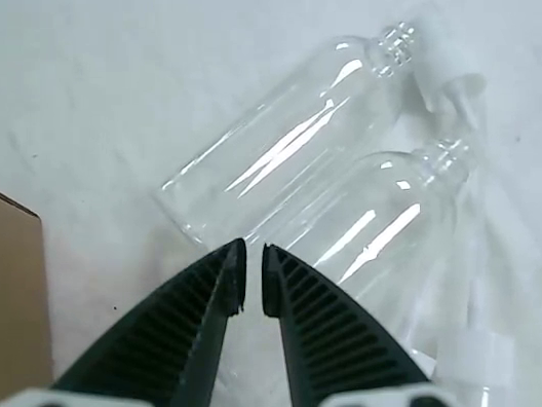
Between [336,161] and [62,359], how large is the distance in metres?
0.13

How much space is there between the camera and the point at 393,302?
0.17 meters

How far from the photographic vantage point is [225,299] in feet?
0.41

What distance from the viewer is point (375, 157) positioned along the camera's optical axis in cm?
19.0

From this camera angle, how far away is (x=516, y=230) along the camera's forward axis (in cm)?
17.4

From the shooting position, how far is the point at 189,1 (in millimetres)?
227

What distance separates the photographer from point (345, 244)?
0.18 m

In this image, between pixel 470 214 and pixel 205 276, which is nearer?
pixel 205 276

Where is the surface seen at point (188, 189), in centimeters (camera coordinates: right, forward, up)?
(-3.4, 19.4, 0.6)

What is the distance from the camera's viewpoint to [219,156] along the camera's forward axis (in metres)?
0.20

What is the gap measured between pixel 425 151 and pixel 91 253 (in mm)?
141

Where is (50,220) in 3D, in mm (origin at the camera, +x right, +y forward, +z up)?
(-92, 195, -7)

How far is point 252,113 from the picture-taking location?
0.20 meters

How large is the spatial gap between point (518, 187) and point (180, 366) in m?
0.15

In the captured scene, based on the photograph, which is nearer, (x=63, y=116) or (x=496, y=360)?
(x=496, y=360)

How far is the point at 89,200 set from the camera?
197mm

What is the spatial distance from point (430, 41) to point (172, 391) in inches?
7.01

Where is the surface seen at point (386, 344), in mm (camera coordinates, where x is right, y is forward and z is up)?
(24, 95, -29)

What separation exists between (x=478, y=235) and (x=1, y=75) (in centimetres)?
22.5

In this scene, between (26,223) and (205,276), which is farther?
(26,223)

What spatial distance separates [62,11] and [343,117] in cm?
15.1
